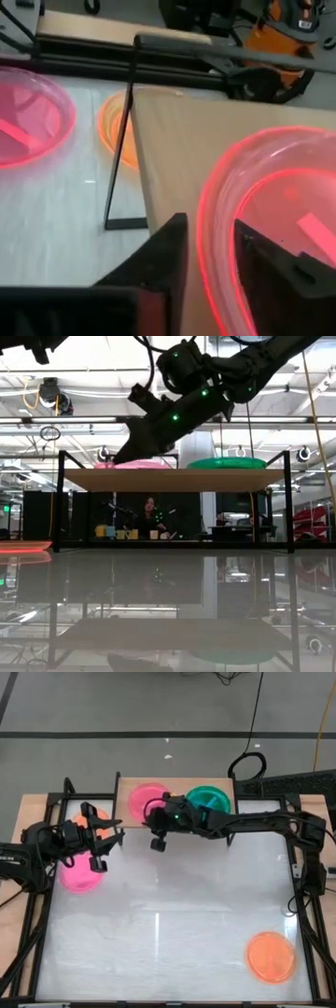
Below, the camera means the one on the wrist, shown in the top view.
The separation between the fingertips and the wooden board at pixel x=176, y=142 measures 2.1 in.
